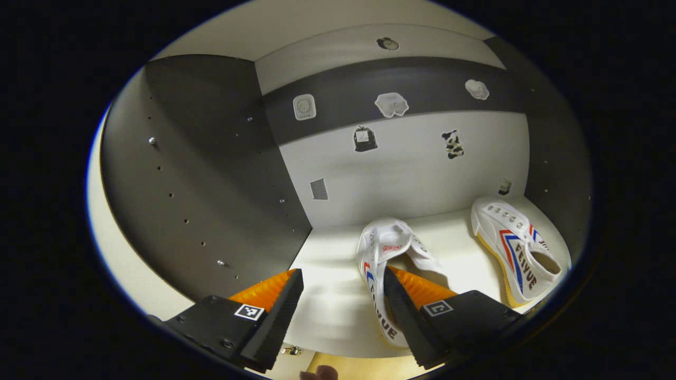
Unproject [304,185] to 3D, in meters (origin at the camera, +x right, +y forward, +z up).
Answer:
(-0.063, 0.314, 0.014)

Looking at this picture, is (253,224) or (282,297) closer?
(282,297)

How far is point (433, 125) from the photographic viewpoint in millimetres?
209

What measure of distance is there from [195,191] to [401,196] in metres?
0.300

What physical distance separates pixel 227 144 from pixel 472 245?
378 millimetres

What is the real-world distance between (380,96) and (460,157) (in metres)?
0.169

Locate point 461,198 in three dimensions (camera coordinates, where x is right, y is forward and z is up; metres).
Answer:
(0.231, 0.254, -0.013)

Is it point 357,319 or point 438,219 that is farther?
point 438,219

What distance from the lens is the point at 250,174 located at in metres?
0.210

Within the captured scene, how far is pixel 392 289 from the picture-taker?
0.106 meters

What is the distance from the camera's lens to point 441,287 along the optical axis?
8.6cm

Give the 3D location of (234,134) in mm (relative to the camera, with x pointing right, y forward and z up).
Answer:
(-139, 184, 88)

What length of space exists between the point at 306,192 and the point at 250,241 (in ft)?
0.521

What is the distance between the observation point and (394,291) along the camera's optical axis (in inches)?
3.95

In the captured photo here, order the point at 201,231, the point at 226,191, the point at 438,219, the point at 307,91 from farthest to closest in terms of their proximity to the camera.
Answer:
the point at 438,219 → the point at 307,91 → the point at 226,191 → the point at 201,231

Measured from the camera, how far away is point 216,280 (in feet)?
0.387

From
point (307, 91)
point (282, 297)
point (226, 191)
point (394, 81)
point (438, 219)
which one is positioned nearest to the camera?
point (282, 297)

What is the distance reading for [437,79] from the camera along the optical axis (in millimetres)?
166

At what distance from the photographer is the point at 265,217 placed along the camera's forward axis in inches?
8.97

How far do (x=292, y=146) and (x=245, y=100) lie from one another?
12.8cm

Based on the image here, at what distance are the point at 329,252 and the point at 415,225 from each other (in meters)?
0.163

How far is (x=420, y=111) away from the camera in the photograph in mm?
204

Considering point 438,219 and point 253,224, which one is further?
point 438,219
